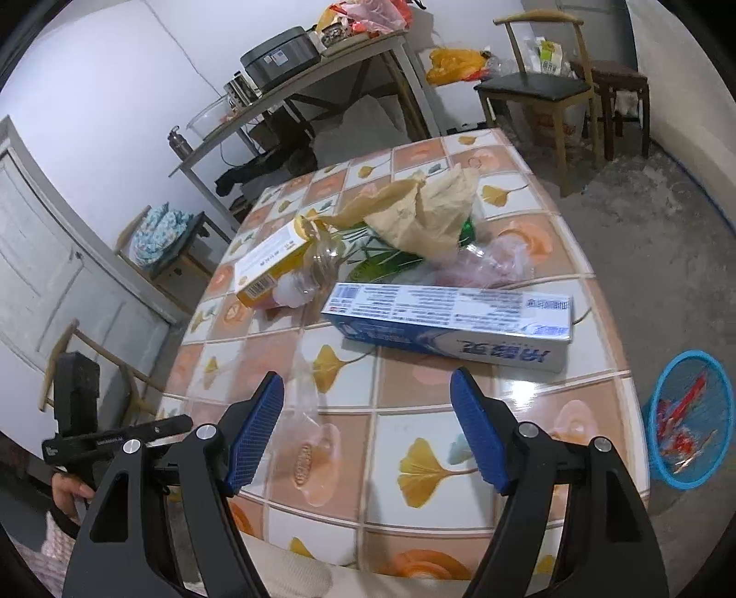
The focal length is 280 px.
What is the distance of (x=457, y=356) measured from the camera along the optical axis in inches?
8.40

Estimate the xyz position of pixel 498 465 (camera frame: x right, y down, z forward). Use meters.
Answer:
(0.039, 0.047, 0.066)

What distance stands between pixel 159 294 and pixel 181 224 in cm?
50.9

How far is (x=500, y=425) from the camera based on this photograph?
7.8 centimetres

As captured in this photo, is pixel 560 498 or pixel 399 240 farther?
pixel 399 240

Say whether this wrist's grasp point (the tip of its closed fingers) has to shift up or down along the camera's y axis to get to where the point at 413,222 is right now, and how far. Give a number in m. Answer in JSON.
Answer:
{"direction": "up", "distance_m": 0.097}

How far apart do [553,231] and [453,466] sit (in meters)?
0.246

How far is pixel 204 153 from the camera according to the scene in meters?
1.015

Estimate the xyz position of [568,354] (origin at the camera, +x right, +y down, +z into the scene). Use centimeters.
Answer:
(15.7, 3.9, 17.4)

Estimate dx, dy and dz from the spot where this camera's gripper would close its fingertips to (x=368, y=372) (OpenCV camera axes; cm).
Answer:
(0.2, 2.6, 12.3)

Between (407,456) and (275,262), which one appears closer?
(407,456)

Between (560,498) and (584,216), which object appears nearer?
(560,498)

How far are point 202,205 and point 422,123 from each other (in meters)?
1.529

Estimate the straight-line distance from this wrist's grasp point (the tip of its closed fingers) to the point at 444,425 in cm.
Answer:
10.2

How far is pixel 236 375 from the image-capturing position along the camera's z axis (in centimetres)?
33.1

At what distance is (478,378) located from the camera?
7.96 inches

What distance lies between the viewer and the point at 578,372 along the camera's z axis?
16.3cm

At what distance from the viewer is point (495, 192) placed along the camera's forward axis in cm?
31.3

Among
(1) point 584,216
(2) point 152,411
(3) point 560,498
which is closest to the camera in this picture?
(3) point 560,498

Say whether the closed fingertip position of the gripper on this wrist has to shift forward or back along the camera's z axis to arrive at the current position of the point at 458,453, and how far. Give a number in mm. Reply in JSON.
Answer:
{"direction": "forward", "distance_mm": 46}

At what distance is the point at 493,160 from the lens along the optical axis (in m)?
0.356

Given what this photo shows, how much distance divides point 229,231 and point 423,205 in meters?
1.817

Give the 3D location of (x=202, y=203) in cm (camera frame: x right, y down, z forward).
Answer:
(-111.4, -68.8, 163.7)

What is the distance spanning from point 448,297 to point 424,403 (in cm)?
8.5

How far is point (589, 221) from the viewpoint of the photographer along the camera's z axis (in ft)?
2.452

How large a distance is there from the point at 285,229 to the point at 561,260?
0.322 metres

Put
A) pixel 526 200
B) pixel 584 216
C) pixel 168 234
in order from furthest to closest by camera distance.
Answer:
pixel 168 234
pixel 584 216
pixel 526 200
